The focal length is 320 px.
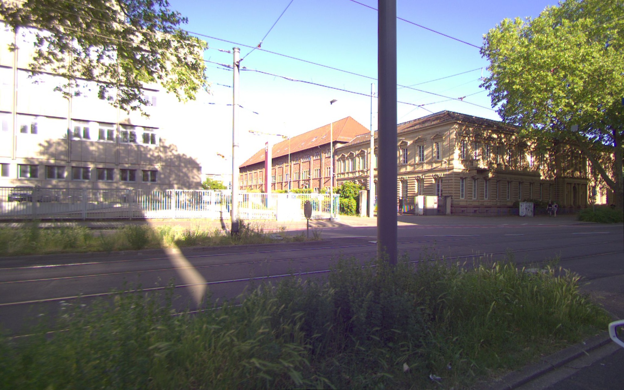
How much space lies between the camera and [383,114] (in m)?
3.87

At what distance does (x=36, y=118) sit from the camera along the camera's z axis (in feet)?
116

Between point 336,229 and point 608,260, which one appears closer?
point 608,260

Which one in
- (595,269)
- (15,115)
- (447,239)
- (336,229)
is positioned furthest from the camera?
(15,115)

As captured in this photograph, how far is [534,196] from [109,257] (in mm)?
50660

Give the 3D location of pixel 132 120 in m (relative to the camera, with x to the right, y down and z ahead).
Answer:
(-22.42, -9.14, 39.53)

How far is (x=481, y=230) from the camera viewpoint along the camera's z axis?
1652cm

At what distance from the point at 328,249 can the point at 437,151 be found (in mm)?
31678

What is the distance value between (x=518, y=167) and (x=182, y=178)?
4464 centimetres

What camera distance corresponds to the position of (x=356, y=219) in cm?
2451

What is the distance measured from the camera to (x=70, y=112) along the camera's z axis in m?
36.5

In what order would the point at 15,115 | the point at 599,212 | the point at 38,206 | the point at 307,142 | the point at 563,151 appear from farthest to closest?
the point at 307,142
the point at 563,151
the point at 15,115
the point at 599,212
the point at 38,206

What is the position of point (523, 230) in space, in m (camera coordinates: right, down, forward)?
(11.12, 1.68, 17.02)

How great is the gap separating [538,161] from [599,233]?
116 ft

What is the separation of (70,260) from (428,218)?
24316mm

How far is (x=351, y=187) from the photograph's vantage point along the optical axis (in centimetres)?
3156

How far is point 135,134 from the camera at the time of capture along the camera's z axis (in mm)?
39979

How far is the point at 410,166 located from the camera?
40.9 meters

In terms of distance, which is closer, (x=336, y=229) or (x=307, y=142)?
(x=336, y=229)

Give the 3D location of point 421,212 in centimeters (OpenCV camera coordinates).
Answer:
(1161, 158, 3459)

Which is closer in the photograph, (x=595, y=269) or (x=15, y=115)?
(x=595, y=269)

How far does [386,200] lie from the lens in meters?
3.93

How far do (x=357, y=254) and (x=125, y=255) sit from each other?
6.08m
